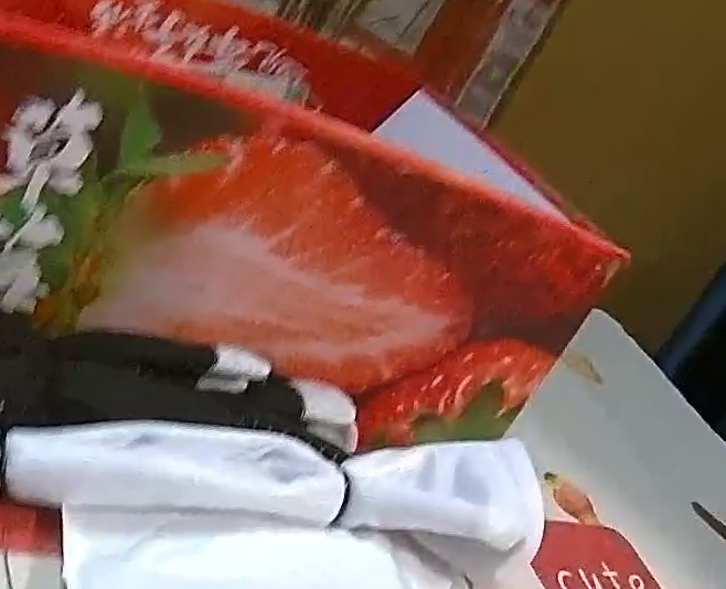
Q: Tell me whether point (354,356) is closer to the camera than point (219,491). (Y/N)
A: N.
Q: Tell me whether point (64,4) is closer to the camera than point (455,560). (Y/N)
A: N.
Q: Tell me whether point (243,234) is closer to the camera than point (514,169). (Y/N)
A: Y.
